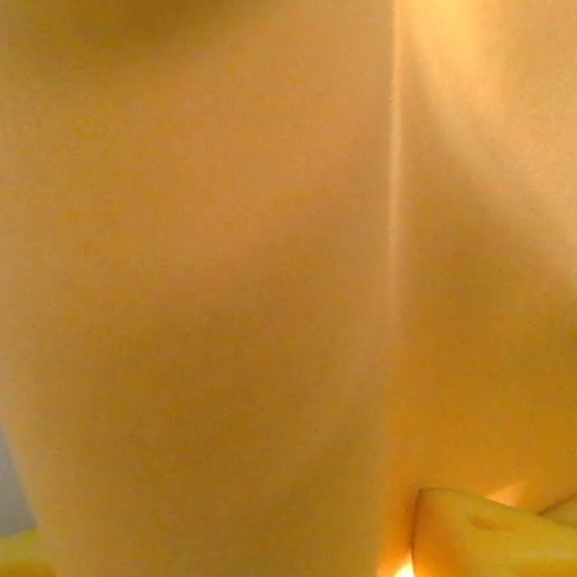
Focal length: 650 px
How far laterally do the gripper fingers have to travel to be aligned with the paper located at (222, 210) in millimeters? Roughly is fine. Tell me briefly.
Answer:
I'd say 7 millimetres to the left.
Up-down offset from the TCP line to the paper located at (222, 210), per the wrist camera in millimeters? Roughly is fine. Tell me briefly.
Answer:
Nudge it 51 millimetres up.
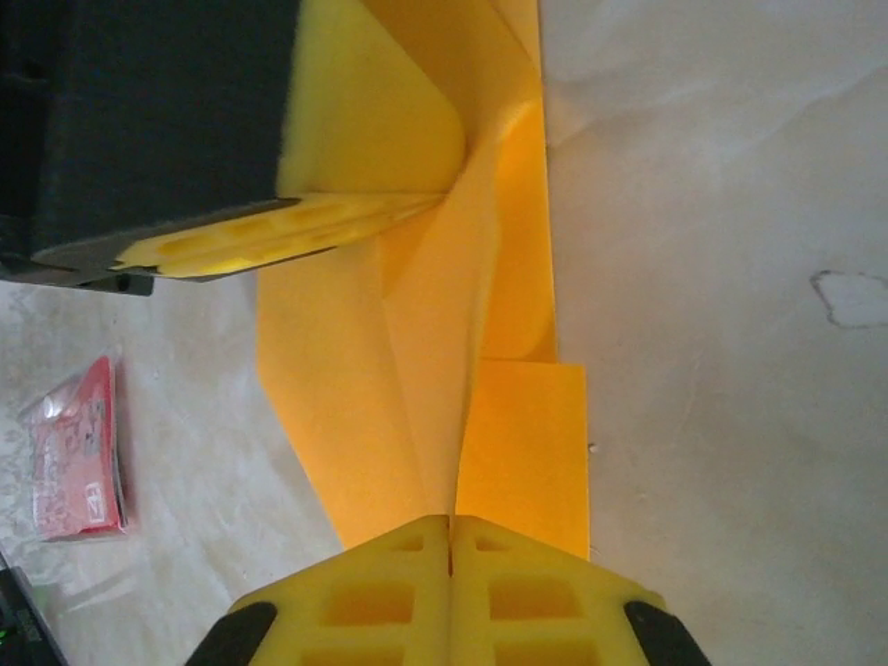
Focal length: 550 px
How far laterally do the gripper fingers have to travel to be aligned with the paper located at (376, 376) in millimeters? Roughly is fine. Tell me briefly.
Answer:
I'd say 16 millimetres to the left.
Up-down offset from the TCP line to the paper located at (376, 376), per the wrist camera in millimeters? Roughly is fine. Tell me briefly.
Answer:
Nudge it 9 millimetres up.
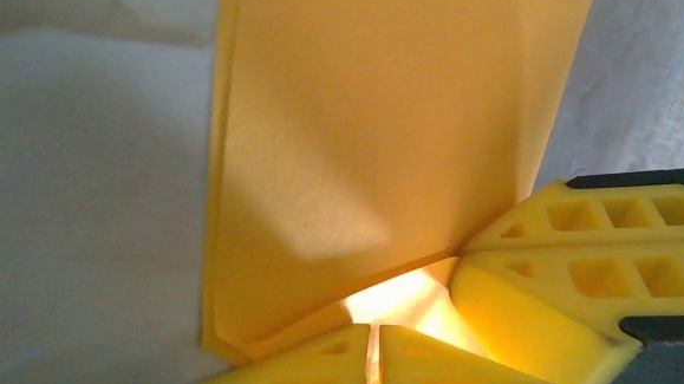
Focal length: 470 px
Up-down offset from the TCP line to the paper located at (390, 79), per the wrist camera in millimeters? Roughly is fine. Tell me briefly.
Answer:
Nudge it 53 millimetres up.
